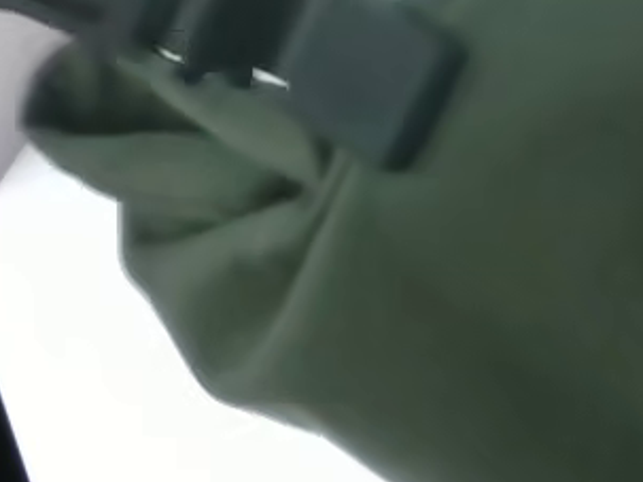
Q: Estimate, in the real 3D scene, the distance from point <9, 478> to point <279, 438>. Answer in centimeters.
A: about 24.2 cm
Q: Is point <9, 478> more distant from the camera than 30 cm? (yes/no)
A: yes
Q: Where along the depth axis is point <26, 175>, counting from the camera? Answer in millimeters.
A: about 629 mm
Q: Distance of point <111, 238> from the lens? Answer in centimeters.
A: about 54.1 cm
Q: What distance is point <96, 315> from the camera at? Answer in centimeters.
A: about 52.4 cm
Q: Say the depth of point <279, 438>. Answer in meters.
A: about 0.408 m
